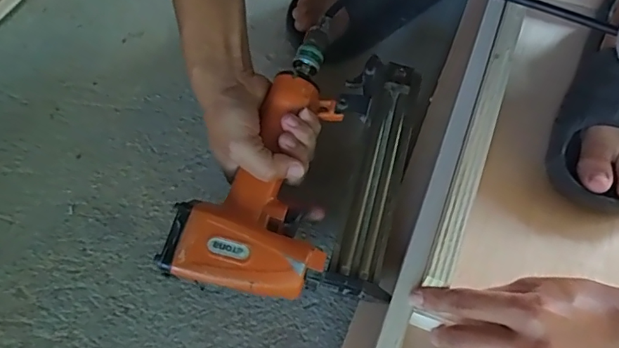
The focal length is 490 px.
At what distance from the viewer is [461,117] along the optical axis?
0.46 m

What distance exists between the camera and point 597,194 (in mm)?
427

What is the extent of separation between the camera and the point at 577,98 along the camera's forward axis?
1.558ft

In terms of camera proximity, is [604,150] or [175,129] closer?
[604,150]

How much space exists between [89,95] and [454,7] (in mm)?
446

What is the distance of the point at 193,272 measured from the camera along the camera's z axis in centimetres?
36.2

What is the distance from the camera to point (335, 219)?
0.47 metres

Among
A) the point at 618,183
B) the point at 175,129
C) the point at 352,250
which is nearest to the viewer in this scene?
the point at 352,250

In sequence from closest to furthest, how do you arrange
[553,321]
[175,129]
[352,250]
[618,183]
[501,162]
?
[553,321] → [352,250] → [618,183] → [501,162] → [175,129]

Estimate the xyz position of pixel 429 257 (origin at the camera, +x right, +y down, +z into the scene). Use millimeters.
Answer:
(95, 66, 390)

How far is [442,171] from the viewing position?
0.43m

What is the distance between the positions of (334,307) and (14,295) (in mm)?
283

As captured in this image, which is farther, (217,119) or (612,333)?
(217,119)

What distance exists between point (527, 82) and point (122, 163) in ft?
1.44

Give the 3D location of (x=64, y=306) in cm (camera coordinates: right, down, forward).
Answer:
(-21.4, 11.5, 42.8)

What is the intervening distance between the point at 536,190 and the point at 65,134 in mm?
482

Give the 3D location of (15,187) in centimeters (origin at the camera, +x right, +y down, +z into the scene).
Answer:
(-29.5, 1.4, 49.2)

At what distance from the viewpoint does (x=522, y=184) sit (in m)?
0.46

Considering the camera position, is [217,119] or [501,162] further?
[501,162]

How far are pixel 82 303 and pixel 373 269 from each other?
0.26 meters

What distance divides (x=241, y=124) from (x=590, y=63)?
359 mm

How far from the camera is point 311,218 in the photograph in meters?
0.40

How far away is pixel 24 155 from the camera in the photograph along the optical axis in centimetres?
51.2
